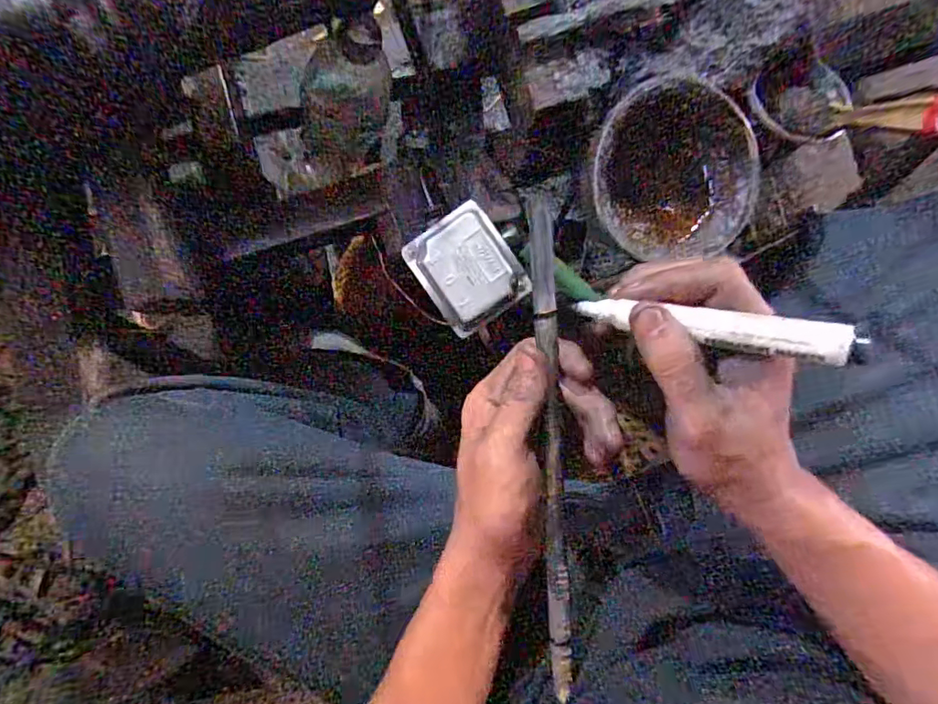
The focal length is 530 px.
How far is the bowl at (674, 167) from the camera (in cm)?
39.1
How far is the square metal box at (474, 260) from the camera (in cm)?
41.8
